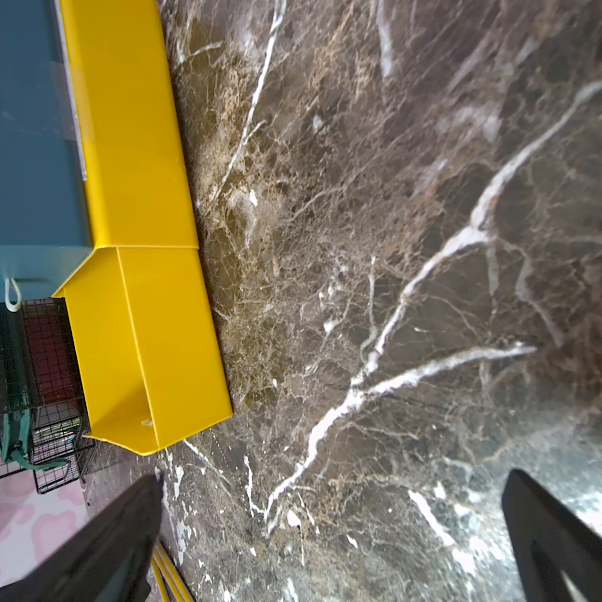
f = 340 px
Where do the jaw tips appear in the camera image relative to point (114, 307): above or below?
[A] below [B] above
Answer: A
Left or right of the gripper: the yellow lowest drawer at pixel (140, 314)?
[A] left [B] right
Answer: A
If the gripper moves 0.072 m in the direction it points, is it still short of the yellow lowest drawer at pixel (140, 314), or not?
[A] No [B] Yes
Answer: B
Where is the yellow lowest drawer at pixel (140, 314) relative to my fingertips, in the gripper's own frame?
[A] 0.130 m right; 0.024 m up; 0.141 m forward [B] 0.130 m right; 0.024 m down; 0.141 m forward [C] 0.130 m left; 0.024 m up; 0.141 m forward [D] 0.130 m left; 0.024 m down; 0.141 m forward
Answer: D
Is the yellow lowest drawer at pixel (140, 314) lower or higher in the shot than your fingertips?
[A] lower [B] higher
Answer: B
